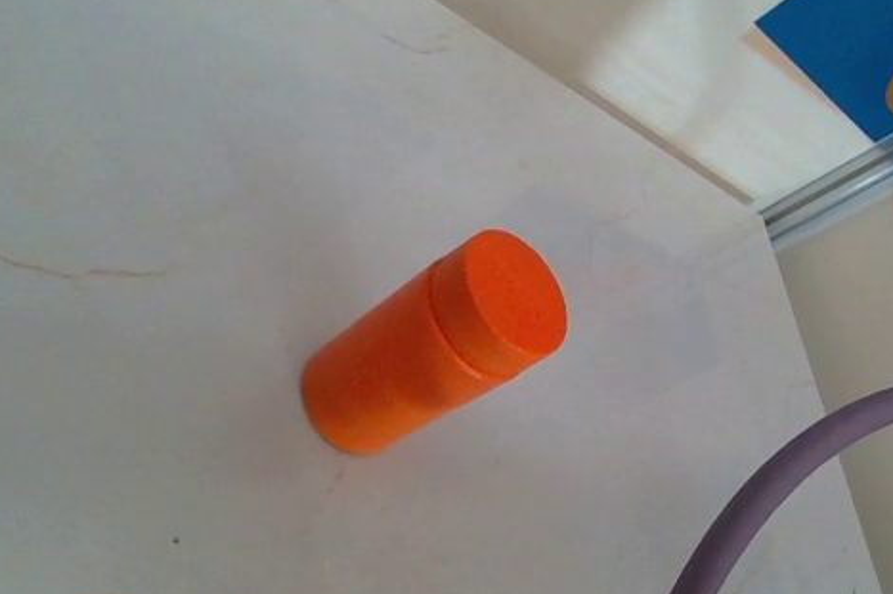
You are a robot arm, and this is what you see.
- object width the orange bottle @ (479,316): 48mm.
